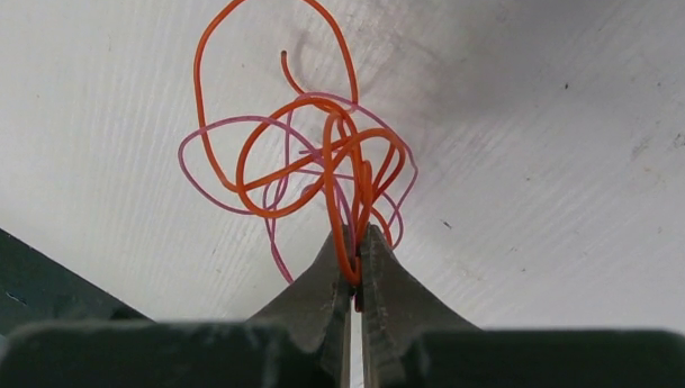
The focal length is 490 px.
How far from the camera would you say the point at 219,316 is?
28.3cm

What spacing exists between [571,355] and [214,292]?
258 millimetres

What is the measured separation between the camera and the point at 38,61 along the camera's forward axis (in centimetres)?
21.5

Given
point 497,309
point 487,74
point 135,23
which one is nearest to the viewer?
point 487,74

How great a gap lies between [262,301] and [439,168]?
132mm

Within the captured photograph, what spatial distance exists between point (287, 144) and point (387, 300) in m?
0.122

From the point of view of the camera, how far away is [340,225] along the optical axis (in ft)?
0.434

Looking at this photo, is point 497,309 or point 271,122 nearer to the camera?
point 271,122

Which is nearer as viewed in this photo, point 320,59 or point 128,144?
point 320,59

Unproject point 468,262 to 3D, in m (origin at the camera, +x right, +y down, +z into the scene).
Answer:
(0.053, 0.029, 0.204)

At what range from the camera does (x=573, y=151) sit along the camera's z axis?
162mm

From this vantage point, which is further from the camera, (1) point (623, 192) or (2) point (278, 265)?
(2) point (278, 265)

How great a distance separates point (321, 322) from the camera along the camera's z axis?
7.8cm

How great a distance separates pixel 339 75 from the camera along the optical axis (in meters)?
0.174

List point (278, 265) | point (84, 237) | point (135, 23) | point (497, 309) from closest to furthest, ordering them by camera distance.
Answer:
point (135, 23) → point (497, 309) → point (278, 265) → point (84, 237)

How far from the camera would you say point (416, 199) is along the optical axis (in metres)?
0.194

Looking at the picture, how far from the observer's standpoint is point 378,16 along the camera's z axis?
0.157 metres

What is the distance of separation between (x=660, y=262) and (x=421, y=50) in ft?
0.389

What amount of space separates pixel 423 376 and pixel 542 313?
19.6 cm

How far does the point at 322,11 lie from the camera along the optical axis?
0.162 meters

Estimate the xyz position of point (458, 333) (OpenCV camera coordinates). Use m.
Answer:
(0.008, 0.009, 0.033)

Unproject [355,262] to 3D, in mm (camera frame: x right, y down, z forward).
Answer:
(3, 15, 111)

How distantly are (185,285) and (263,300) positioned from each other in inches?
1.91
